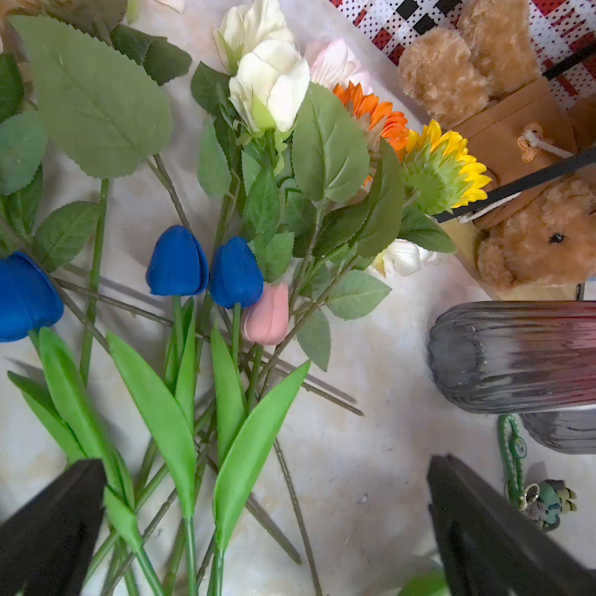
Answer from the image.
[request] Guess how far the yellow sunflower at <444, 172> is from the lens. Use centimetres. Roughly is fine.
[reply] 31 cm
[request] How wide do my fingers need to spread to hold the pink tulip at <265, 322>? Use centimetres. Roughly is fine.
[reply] 3 cm
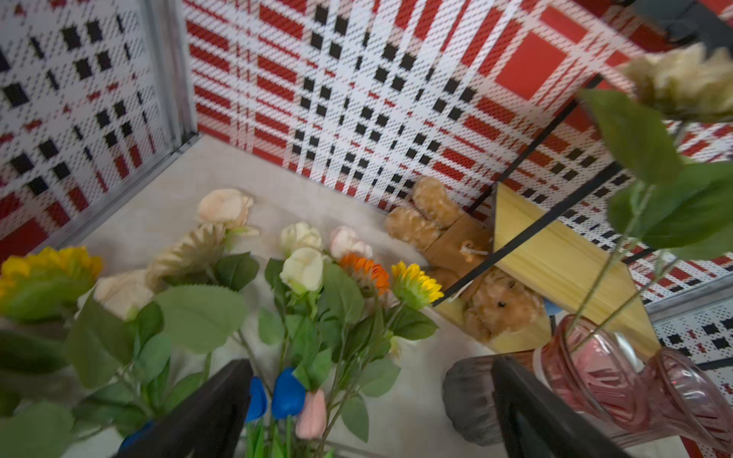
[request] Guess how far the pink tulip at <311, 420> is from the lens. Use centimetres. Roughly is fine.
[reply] 28 cm
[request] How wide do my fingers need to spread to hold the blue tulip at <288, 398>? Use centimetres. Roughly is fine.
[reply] 3 cm
